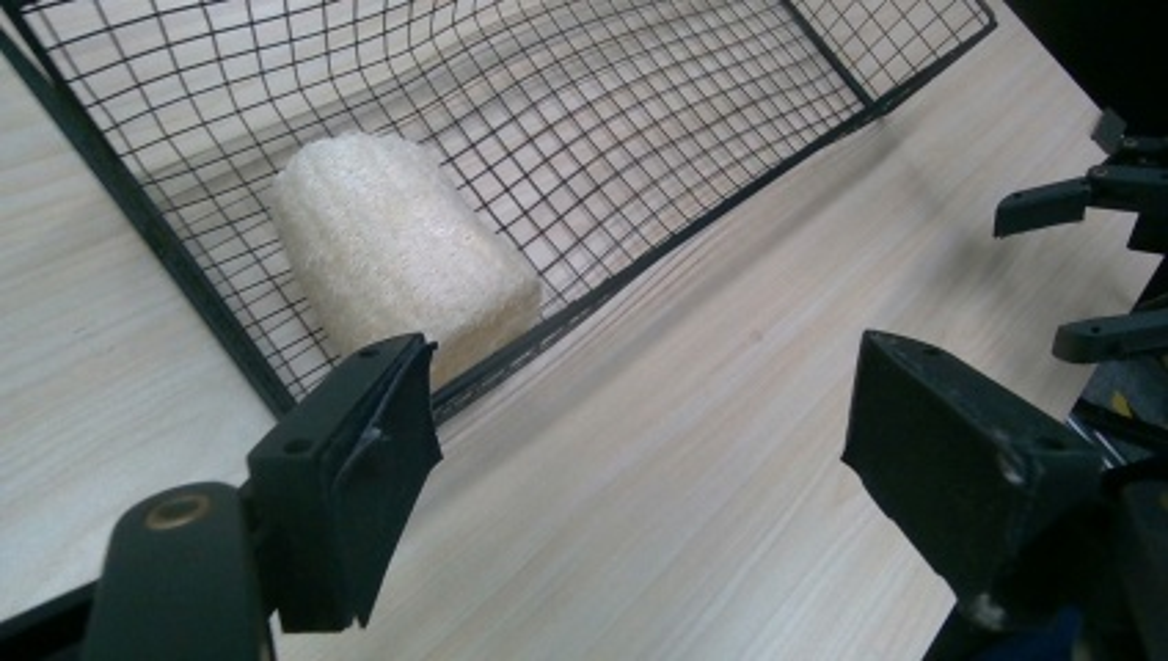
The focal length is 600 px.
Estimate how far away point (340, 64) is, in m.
0.253
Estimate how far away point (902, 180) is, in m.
0.354
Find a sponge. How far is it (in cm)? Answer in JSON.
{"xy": [392, 263], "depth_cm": 16.9}
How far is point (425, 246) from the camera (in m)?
0.172
